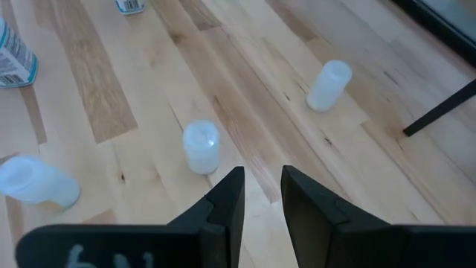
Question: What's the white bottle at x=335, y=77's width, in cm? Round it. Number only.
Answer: 3

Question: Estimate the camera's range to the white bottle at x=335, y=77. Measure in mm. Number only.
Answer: 262

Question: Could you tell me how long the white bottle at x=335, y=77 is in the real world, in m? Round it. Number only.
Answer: 0.07

